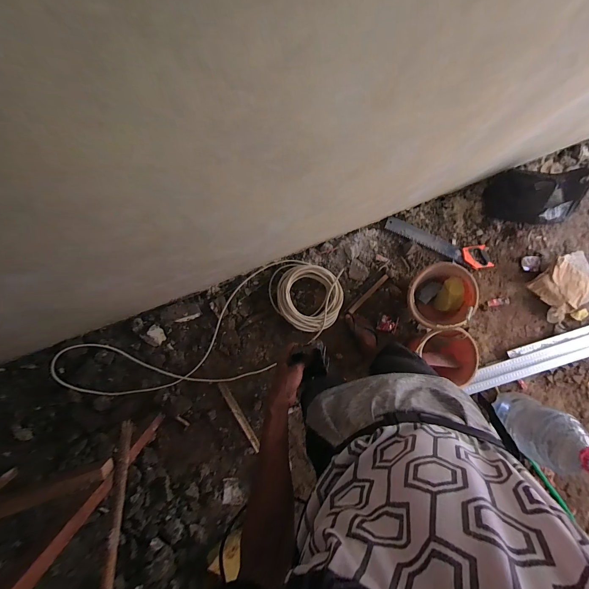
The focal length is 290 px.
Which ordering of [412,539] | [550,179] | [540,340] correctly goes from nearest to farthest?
1. [412,539]
2. [550,179]
3. [540,340]

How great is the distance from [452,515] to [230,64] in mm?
448

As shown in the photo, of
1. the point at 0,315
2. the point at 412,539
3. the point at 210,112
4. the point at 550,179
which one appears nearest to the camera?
the point at 412,539

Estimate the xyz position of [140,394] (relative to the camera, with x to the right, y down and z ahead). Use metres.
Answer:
(-0.646, 0.422, 1.296)

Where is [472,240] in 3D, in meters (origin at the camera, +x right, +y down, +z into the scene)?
(0.892, -0.273, 1.392)

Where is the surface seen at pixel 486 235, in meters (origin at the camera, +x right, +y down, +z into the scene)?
(0.978, -0.298, 1.408)

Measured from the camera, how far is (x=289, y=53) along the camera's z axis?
0.284 metres

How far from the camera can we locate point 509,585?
0.571 feet

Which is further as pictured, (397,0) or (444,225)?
(444,225)

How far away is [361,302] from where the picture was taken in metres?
1.361

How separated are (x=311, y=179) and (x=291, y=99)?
0.799ft

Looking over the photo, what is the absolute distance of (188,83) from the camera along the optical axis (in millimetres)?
277

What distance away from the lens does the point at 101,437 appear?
4.099ft

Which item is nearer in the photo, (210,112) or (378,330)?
(210,112)

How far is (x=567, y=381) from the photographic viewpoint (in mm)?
1399

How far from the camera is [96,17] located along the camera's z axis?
0.671 ft

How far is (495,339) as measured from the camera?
140.8 centimetres

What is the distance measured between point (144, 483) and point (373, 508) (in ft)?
4.164

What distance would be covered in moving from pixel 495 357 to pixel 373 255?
0.791 metres

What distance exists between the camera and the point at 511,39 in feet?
1.265

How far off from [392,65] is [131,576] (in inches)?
68.83

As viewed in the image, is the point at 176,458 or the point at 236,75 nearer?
the point at 236,75

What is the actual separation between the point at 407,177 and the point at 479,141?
0.208 m
